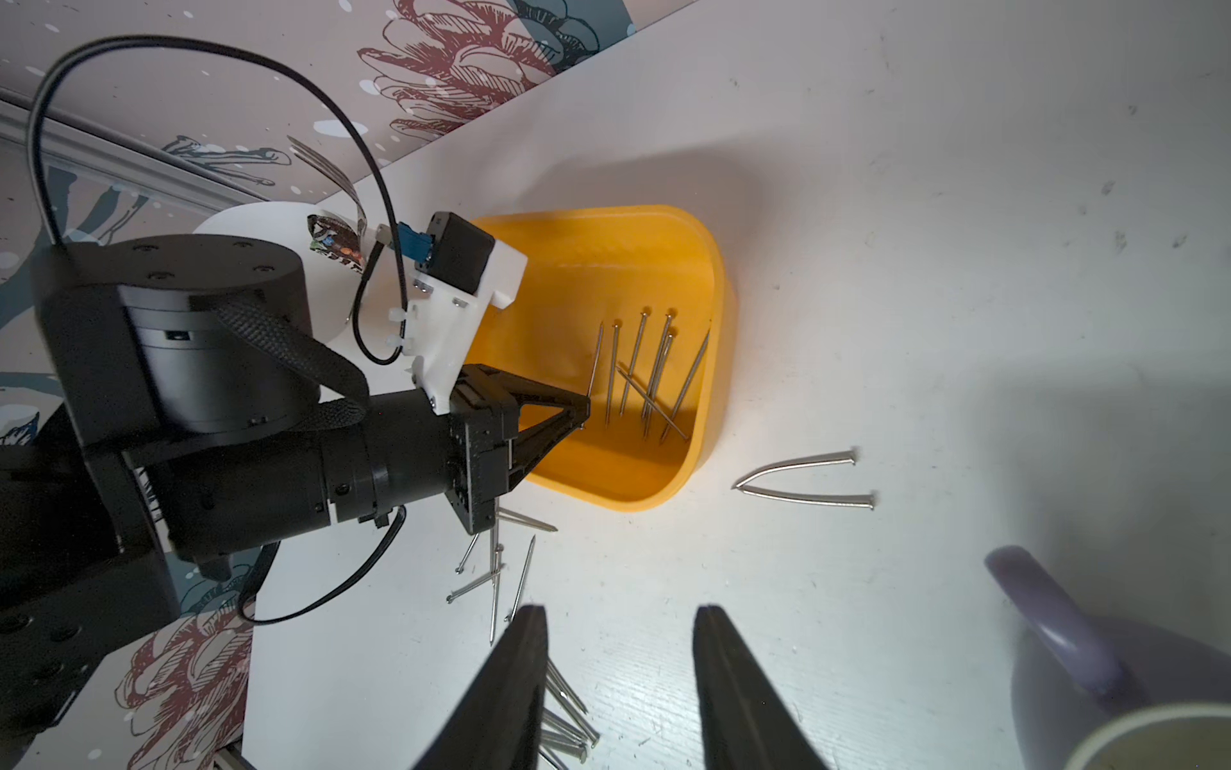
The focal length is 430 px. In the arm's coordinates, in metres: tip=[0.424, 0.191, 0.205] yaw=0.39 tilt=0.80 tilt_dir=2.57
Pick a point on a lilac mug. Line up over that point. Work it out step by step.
Lilac mug: at (1122, 691)
Going straight down, the gripper lands at: (782, 521)
Offset right in the image ≈ 0.106 m
Offset up in the image ≈ -0.025 m
Image right, in the arm's axes = (cos(yaw), sin(yaw)) = (cos(0.39), sin(0.39)) = (0.925, 0.380)
Image up, in the arm's axes = (-sin(yaw), cos(yaw)) = (-0.380, 0.925)
Move = offset right × image right + offset up × image up = 0.106 × (0.925, 0.380) + (-0.025) × (-0.380, 0.925) = (0.108, 0.017) m
Target = tip + move = (0.424, 0.191) + (0.108, 0.017) = (0.532, 0.208) m
Distance to move = √(0.108² + 0.017²) = 0.109 m
Lined up to begin with (within 0.02 m)? 0.109 ≥ 0.02, so no
